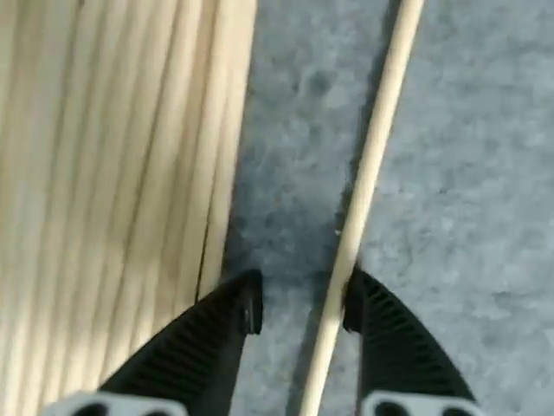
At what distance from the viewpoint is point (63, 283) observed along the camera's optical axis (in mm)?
114

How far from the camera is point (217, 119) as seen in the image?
0.11 meters

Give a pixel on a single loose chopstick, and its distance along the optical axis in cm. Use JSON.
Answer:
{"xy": [368, 173], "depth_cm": 11.2}

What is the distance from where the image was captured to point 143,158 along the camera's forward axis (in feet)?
0.36

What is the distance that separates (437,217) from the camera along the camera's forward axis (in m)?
0.12

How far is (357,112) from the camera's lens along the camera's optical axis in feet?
0.37

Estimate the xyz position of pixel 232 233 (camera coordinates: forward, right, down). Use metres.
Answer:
(0.116, -0.016, 0.007)

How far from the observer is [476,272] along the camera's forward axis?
0.396 feet

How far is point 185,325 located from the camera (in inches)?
3.77

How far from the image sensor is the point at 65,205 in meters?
0.11

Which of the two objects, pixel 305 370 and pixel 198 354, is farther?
pixel 305 370

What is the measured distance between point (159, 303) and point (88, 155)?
1.85 inches

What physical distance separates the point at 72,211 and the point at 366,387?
0.09 meters

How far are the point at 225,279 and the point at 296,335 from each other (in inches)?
1.11

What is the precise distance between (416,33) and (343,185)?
4.7 cm

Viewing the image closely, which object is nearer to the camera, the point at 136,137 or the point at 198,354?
the point at 198,354

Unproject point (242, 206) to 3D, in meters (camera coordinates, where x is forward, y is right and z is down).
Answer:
(0.115, -0.013, -0.001)

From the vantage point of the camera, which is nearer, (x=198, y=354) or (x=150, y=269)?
(x=198, y=354)
